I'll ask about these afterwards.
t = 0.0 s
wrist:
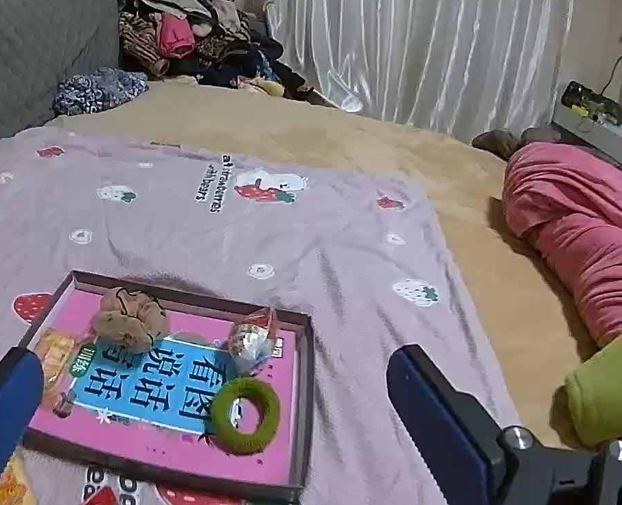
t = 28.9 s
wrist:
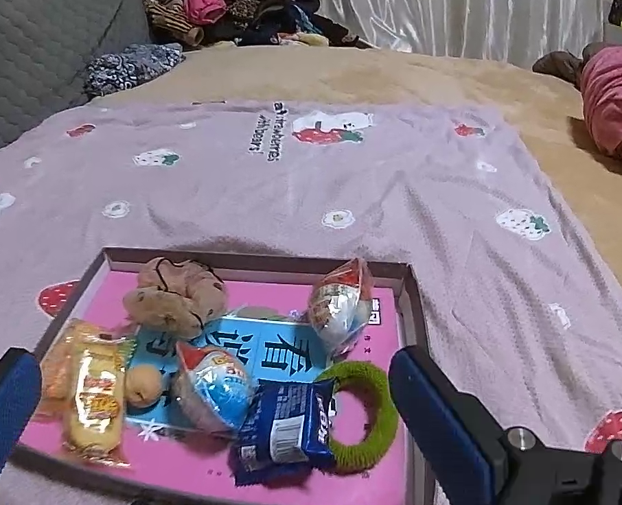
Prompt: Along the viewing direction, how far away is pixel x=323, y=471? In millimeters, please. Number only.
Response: 257

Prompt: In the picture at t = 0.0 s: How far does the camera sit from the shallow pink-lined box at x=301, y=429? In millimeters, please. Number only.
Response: 396

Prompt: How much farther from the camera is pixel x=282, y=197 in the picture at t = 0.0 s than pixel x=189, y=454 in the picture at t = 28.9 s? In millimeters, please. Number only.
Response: 555

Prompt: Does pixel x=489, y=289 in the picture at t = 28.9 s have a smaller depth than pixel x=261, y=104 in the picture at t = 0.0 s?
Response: Yep

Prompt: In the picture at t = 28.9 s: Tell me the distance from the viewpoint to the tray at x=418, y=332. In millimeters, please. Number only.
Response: 339

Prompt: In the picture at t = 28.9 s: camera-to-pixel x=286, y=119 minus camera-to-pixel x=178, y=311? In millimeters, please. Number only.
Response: 445

